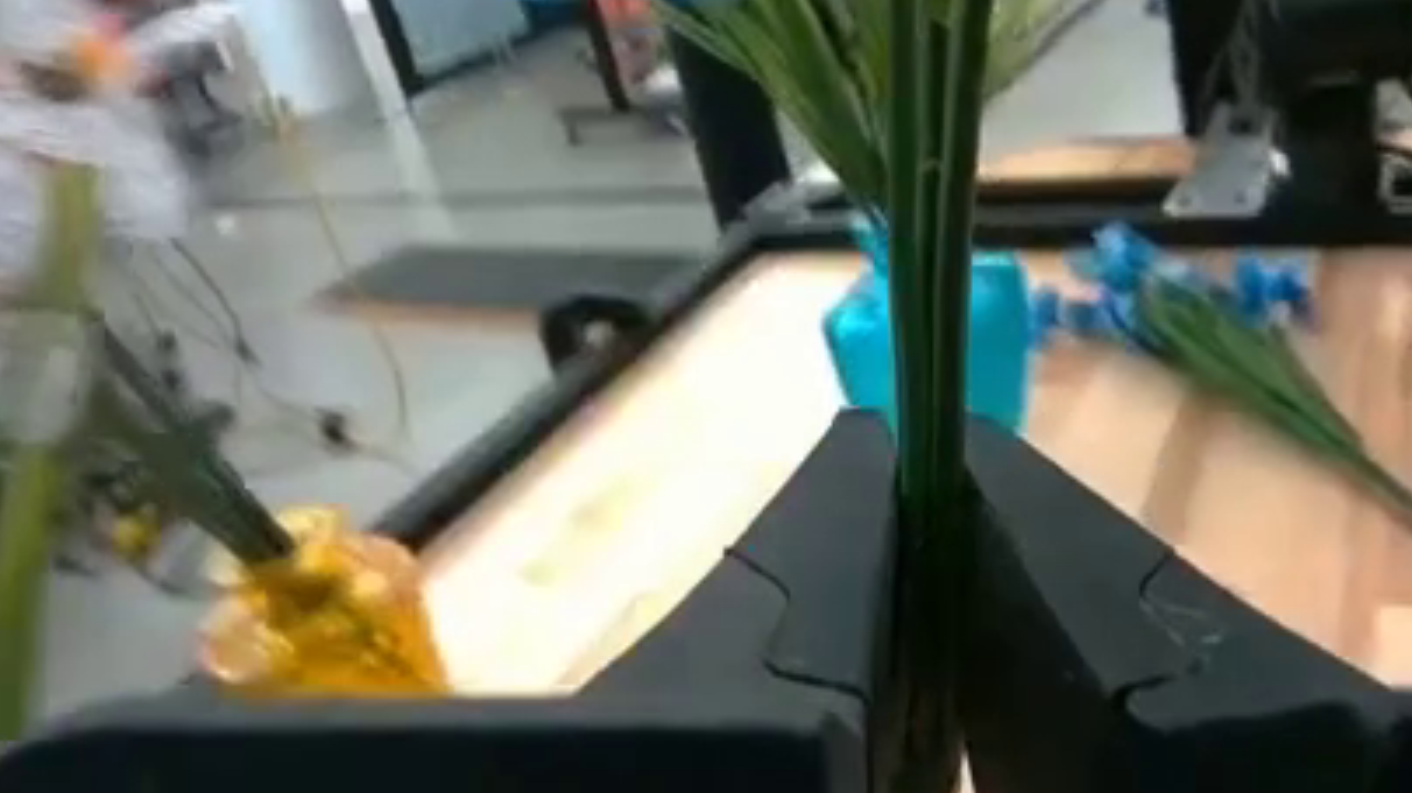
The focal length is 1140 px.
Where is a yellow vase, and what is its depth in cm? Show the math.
Location: (319, 623)
Endpoints: (226, 600), (425, 606)
Span in the image = √((425 − 226)² + (606 − 600)²) = 199 px
Physical span ≈ 6.4 cm
Depth = focal length × physical span / span in the image = 1140 × 6.4 / 199 = 36.7 cm
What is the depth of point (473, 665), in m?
0.450
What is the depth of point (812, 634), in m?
0.064
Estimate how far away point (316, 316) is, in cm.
334.7
